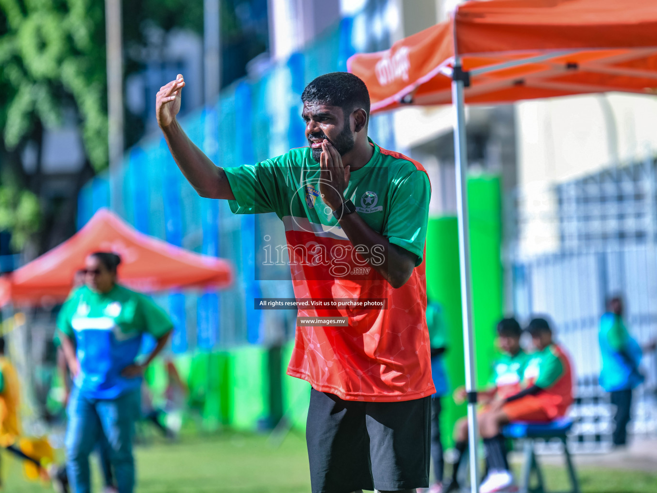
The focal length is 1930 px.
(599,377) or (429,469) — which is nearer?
(429,469)

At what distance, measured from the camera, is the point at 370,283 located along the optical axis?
21.7 ft

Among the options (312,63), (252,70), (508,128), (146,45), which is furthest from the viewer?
(146,45)

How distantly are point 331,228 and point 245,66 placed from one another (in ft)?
190

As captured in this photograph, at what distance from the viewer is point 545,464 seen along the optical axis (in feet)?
65.8

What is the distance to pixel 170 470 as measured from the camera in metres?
22.5

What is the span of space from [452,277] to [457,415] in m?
1.45

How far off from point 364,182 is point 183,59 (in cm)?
6997

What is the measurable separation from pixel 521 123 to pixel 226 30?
27175 mm

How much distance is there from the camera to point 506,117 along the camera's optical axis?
34.5m

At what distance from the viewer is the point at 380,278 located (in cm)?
659

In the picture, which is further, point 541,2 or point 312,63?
point 312,63

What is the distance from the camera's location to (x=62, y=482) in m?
17.8

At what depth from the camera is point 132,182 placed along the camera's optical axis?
48919mm

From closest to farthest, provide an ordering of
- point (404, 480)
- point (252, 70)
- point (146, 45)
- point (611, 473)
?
point (404, 480) → point (611, 473) → point (252, 70) → point (146, 45)

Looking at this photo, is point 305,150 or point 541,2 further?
point 541,2

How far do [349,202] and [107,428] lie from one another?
7156mm

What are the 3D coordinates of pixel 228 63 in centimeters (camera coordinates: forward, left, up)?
(6443, 335, 612)

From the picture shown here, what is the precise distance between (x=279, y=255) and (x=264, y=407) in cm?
2554

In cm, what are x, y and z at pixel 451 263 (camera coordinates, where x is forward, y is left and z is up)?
(1994, -127, -18)

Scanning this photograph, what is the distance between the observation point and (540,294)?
2443 centimetres

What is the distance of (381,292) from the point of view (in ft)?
21.8

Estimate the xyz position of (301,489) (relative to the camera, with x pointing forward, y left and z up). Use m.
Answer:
(17.59, 0.25, -2.22)
